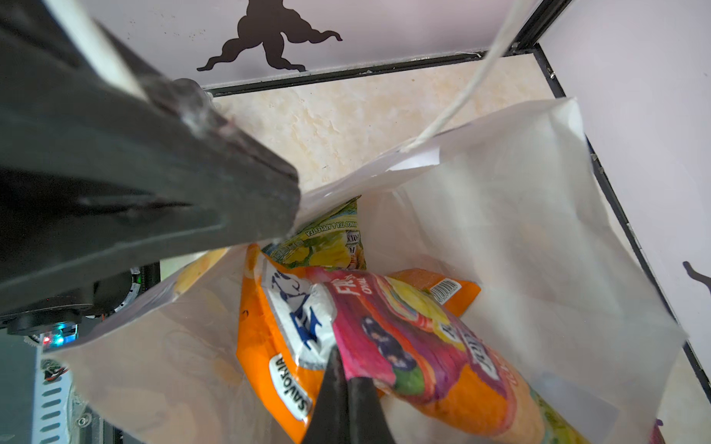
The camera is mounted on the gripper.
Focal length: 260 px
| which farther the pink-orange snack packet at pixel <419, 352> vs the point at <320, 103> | point at <320, 103> |
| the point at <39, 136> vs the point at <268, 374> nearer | point at <39, 136> |
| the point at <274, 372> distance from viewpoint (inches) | 3.6 |
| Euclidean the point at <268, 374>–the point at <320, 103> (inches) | 16.2 |
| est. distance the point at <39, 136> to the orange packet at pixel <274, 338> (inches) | 3.2 |
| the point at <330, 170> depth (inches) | 15.6 |
